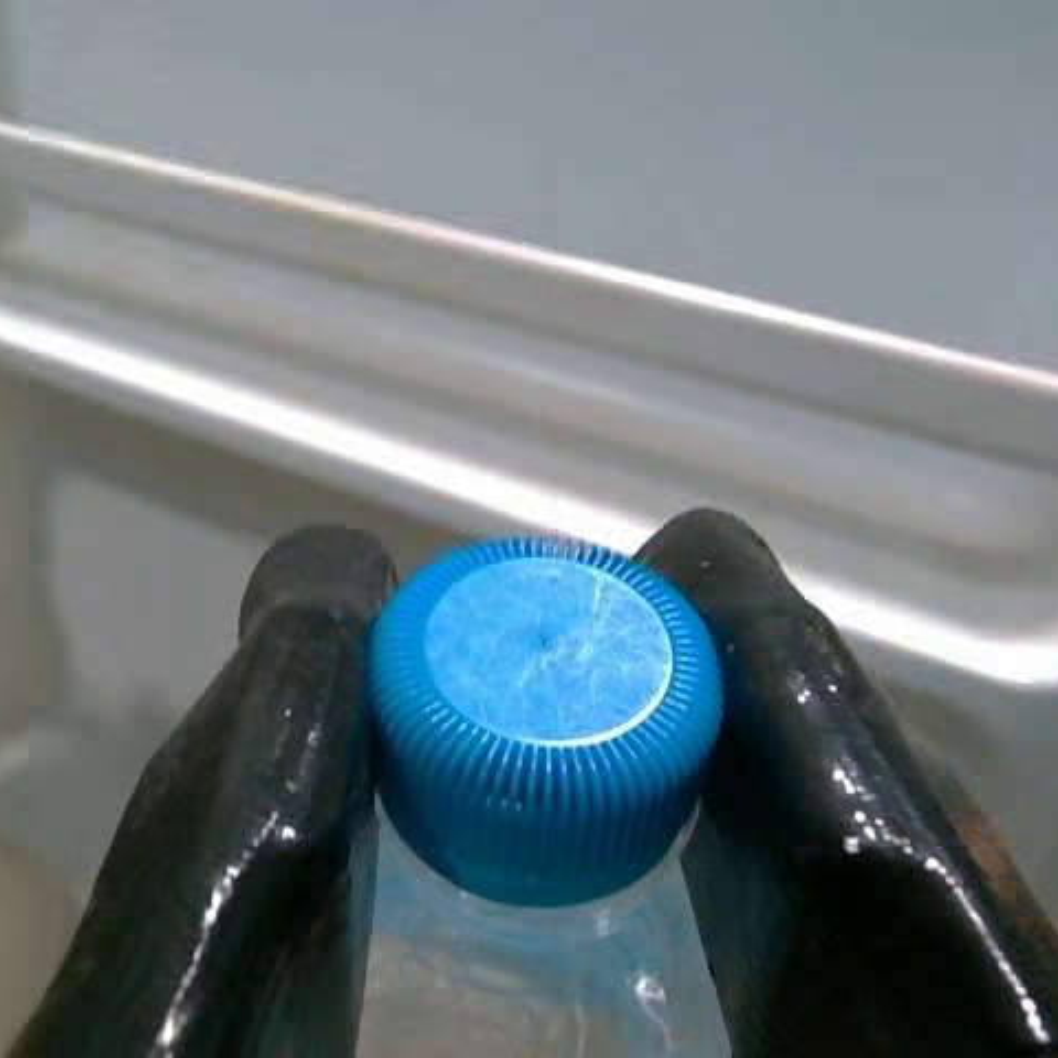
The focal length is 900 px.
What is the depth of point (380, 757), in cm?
7.1
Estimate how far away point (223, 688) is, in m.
0.070
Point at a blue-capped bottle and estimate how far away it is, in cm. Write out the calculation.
Location: (547, 677)
Edge pixels: (380, 797), (695, 797)
Size in the image = 695 - 380 = 315 px
Real size: about 2.5 cm
Distance from the camera = focal length * real size / size in the image = 900 * 2.5 / 315 = 7.1 cm
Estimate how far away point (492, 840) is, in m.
0.068
